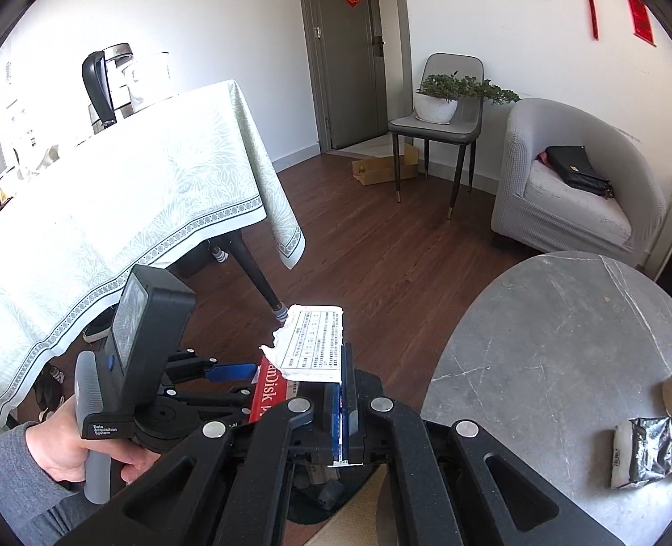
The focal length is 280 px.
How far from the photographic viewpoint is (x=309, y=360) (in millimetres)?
96

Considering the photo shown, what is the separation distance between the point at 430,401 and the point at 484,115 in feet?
5.153

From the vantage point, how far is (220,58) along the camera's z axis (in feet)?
4.114

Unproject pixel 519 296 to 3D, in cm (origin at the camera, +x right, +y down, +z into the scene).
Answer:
(17.0, 2.1, 21.3)

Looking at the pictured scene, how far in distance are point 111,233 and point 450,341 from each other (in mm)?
495

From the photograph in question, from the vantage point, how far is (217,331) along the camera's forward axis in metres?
0.886

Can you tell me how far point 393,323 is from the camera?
0.842 metres

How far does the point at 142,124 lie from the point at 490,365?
0.540m

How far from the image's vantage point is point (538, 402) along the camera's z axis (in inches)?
5.48

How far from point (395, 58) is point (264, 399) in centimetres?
294.0

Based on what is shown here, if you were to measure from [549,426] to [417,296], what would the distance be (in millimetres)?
800

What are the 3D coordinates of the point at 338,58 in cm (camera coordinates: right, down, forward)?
(1.8, -180.1, 178.2)

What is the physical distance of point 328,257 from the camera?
112.3 cm

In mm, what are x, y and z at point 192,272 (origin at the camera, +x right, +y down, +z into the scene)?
(-656, -6, 1133)

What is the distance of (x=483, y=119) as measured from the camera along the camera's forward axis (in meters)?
1.179

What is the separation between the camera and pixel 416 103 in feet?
3.696

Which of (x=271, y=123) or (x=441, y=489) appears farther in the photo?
(x=271, y=123)

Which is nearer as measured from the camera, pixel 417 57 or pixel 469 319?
pixel 469 319

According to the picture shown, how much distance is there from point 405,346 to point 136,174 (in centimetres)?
78.3

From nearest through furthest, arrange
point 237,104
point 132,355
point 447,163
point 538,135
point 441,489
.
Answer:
point 441,489 < point 132,355 < point 237,104 < point 538,135 < point 447,163

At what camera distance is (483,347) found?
0.598 ft

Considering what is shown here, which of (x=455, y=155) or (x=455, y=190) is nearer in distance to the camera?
(x=455, y=190)

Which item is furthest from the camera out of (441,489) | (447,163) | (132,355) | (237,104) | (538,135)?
(447,163)
